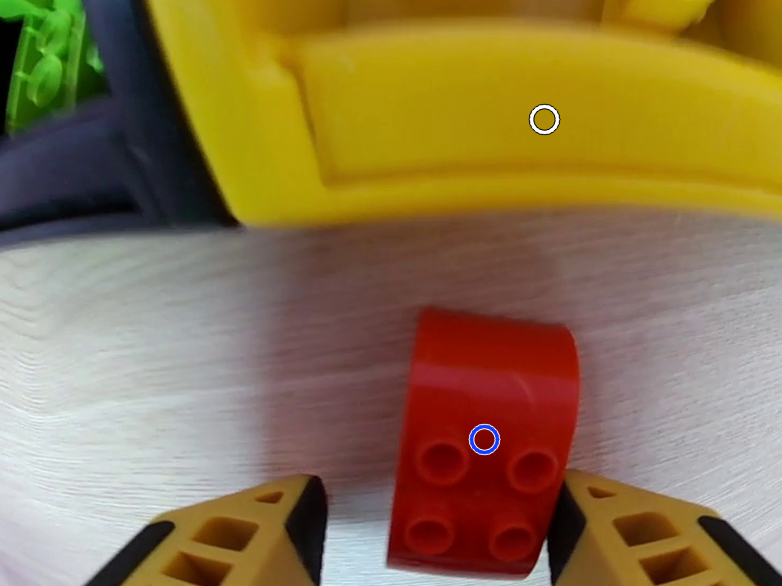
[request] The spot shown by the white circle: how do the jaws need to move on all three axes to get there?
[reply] right: 11 millimetres; up: 78 millimetres; back: 6 millimetres
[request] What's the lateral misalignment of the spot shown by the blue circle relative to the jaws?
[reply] right: 8 millimetres
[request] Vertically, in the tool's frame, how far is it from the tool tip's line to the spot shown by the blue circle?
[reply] up: 25 millimetres
